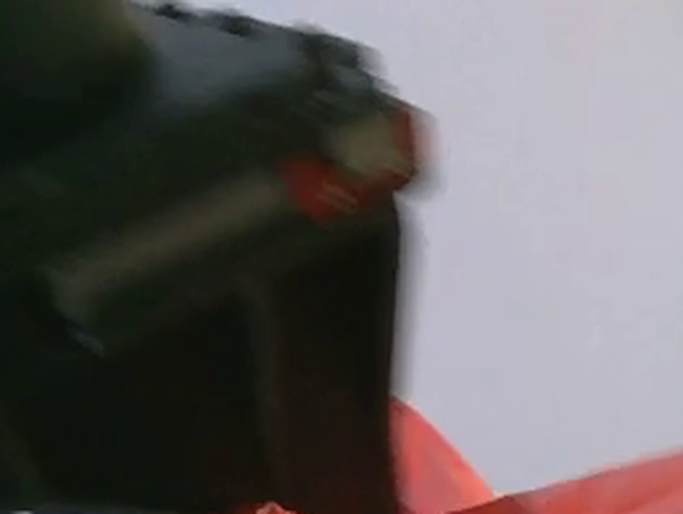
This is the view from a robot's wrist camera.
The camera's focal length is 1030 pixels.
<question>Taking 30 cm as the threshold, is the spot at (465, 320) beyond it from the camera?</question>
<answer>Yes.</answer>
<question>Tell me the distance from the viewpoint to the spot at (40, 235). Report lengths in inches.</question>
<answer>About 4.2 in.</answer>
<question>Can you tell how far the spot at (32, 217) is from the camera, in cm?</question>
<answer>About 10.6 cm.</answer>
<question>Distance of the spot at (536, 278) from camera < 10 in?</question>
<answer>No.</answer>
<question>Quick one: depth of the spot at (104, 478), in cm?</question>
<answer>About 14.3 cm.</answer>
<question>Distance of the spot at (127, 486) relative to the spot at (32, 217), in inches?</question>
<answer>About 2.1 in.</answer>
